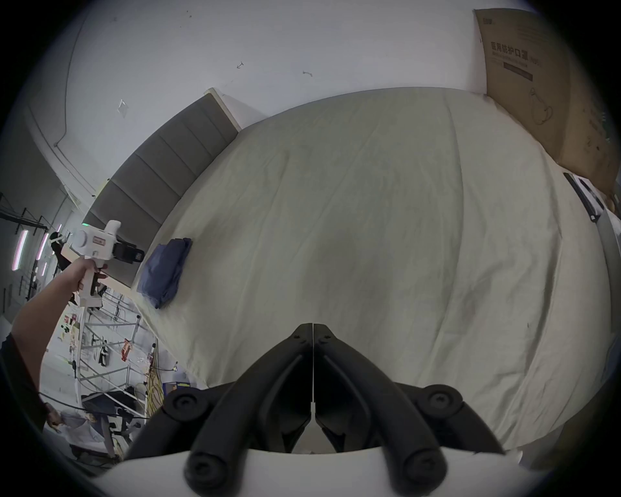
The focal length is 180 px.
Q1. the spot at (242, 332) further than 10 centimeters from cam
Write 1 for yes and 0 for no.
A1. 1

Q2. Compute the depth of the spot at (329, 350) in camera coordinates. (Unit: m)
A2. Maybe 0.078 meters.

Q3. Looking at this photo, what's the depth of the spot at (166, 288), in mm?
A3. I'd estimate 366 millimeters.

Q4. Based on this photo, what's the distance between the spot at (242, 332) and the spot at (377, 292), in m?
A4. 0.203 meters

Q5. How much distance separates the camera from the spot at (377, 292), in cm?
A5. It's 21.0 centimeters away.

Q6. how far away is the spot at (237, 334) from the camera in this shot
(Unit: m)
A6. Roughly 0.252 meters.

